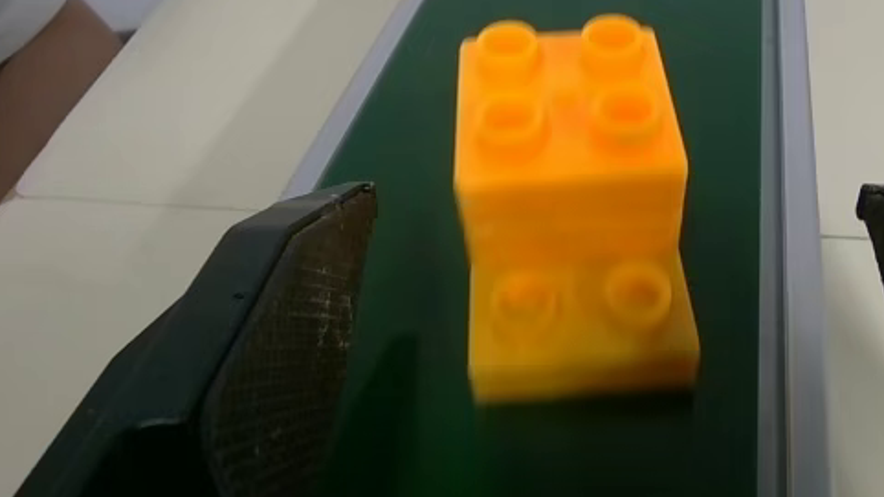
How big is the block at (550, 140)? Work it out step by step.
Real size ≈ 2.9 cm
Edges: (454, 146), (680, 133)
Apparent size = √((680 - 454)² + (146 - 133)²) = 226 px
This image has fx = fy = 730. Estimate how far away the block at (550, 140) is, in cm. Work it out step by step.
Depth = focal length · real size / apparent size = 730 · 2.9 / 226 = 9.4 cm
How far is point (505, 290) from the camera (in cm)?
9.5
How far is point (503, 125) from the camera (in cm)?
9.3
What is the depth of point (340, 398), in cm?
9.3
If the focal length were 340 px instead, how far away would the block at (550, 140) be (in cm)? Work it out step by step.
Depth = focal length · real size / apparent size = 340 · 2.9 / 226 = 4.4 cm
